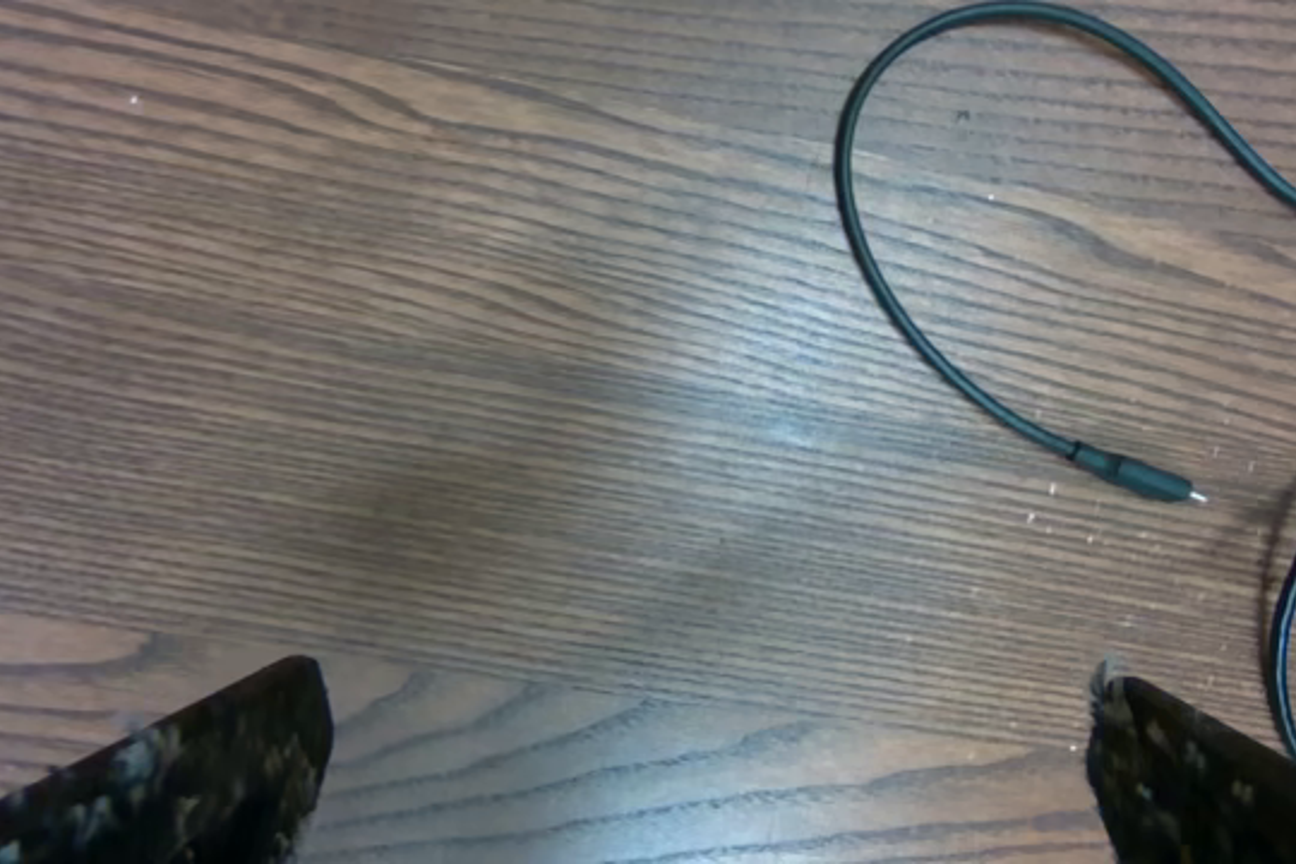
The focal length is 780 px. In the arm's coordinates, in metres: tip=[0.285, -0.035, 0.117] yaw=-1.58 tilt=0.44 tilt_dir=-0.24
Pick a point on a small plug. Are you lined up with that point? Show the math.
Small plug: pixel (1117, 469)
Spot straight below the gripper: (671, 541)
Error right in the picture: about 0.130 m
Error up in the picture: about 0.021 m
Picture right, in the arm's axes = (cos(yaw), sin(yaw)) = (cos(-1.58), sin(-1.58)) = (-0.009, -1.000)
Picture up, in the arm's axes = (-sin(yaw), cos(yaw)) = (1.000, -0.009)
Move = error right * picture right + error up * picture up = 0.130 * (-0.009, -1.000) + 0.021 * (1.000, -0.009) = (0.020, -0.130) m
Goal = tip + move = (0.285, -0.035) + (0.020, -0.130) = (0.305, -0.165) m
Length of the move = sqrt(0.020^2 + (-0.130)^2) = 0.132 m
Lined up (within 0.02 m)? 0.132 >= 0.02, so no
